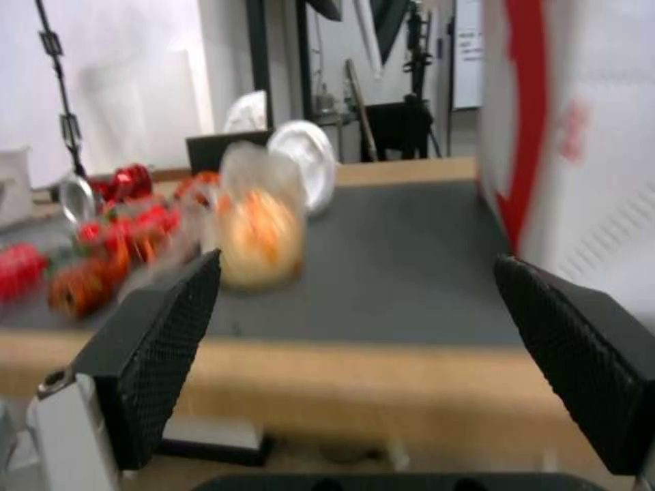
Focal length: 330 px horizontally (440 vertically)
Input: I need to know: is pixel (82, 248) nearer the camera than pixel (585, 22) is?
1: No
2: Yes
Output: 1
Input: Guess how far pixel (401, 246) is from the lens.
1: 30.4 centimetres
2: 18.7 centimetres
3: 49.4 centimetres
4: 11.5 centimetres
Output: 1
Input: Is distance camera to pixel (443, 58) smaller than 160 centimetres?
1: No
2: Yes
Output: 1
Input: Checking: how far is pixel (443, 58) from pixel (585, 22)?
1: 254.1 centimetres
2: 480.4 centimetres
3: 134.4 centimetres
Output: 1
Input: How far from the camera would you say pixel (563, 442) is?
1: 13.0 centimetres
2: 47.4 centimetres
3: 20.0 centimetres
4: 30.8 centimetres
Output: 1
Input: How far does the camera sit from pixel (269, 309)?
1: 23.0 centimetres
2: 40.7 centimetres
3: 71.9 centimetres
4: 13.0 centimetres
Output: 1
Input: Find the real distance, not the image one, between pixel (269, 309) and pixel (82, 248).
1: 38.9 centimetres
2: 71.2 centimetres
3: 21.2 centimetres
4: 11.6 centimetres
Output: 3
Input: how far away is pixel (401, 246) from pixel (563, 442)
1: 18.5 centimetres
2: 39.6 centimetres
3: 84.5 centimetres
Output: 1
